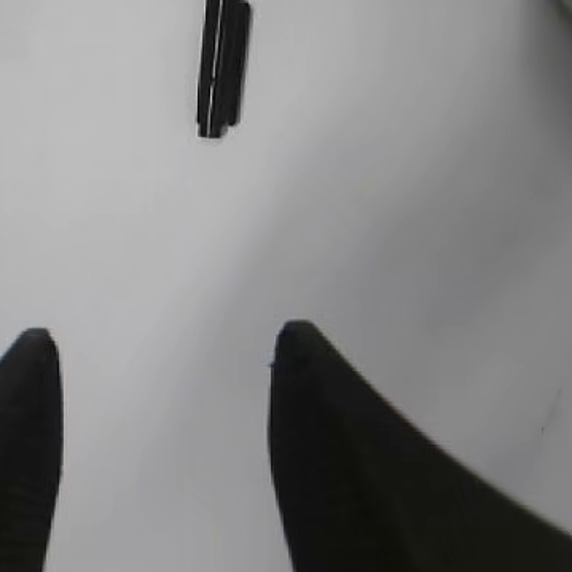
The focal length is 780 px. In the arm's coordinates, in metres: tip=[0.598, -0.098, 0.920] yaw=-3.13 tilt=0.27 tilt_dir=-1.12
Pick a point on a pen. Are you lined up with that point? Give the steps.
Pen: pixel (223, 18)
Where the gripper would land: (209, 223)
Offset right in the image ≈ 0.004 m
Offset up in the image ≈ 0.064 m
Image right, in the arm's axes = (cos(yaw), sin(yaw)) = (cos(-3.13), sin(-3.13)) = (-1.000, -0.012)
Image up, in the arm's axes = (-sin(yaw), cos(yaw)) = (0.012, -1.000)
Move = offset right × image right + offset up × image up = 0.004 × (-1.000, -0.012) + 0.064 × (0.012, -1.000) = (-0.003, -0.064) m
New position = tip + move = (0.598, -0.098) + (-0.003, -0.064) = (0.595, -0.162) m
Length of the move = √((-0.003)² + (-0.064)²) = 0.064 m
Lined up (within 0.02 m)? 0.064 ≥ 0.02, so no
